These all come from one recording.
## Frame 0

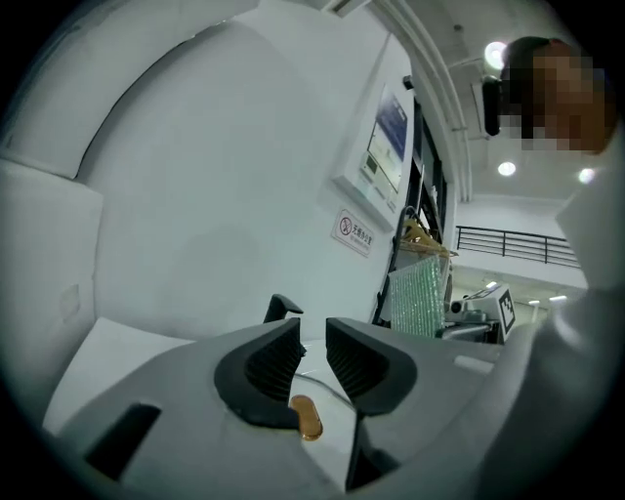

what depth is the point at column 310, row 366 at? 347 mm
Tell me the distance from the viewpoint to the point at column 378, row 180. 546 mm
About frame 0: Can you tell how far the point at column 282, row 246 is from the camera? 390 mm
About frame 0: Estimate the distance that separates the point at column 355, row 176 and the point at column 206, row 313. 585 mm
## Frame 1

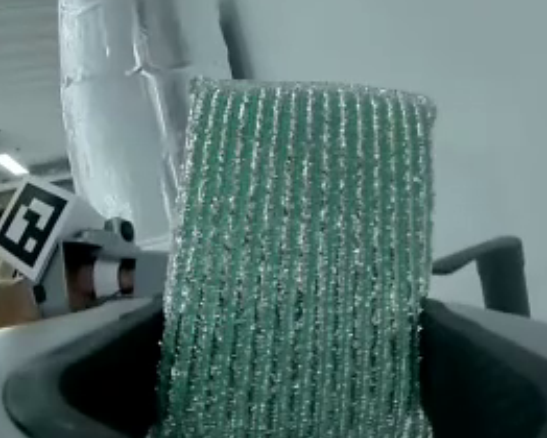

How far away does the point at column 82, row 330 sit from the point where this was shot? 79 mm
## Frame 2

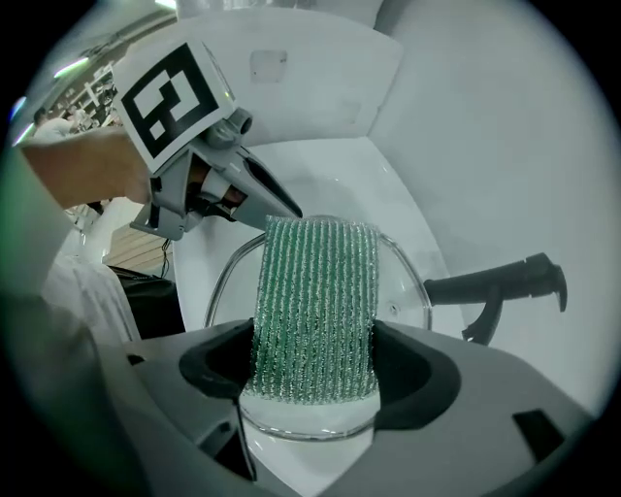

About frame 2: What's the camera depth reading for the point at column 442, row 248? 237 mm
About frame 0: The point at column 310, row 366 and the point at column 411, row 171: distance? 2260 mm
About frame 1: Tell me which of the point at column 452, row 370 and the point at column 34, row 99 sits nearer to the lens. the point at column 452, row 370
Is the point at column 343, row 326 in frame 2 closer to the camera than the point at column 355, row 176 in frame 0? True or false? true
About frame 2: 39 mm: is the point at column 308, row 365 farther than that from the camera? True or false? true
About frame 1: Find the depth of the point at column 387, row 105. 101 mm
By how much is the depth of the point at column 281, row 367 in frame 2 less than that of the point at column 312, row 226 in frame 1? 37 mm
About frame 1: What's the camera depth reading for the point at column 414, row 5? 323 mm
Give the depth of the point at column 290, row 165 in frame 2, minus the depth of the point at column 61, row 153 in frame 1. -4021 mm
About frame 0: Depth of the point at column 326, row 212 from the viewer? 469 mm
